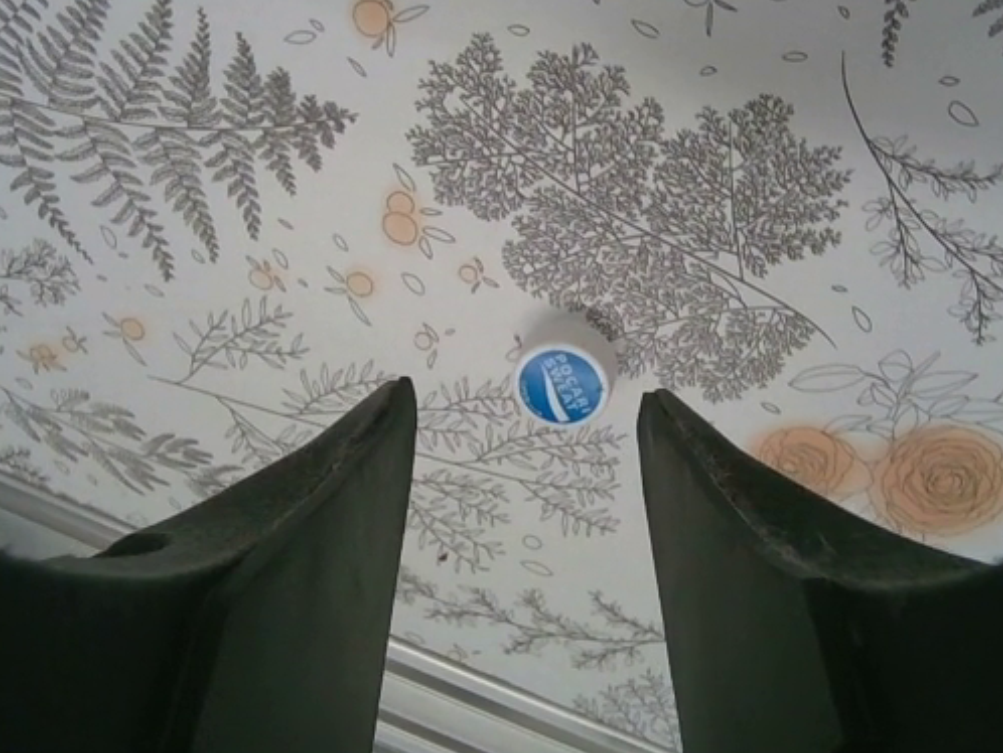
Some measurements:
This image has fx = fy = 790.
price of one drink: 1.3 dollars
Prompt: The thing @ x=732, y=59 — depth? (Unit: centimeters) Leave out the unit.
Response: 20.1

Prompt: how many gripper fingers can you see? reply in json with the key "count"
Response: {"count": 2}

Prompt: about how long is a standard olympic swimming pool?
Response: 50 metres

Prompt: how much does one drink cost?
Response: 1.3 dollars

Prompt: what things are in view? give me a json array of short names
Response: ["white bottle cap with a blue top", "plant-patterned surface", "dark gripper fingers"]

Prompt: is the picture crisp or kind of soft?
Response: it's a bit soft and grainy, but you can still make things out.

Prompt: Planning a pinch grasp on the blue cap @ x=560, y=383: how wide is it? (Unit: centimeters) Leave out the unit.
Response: 2.5

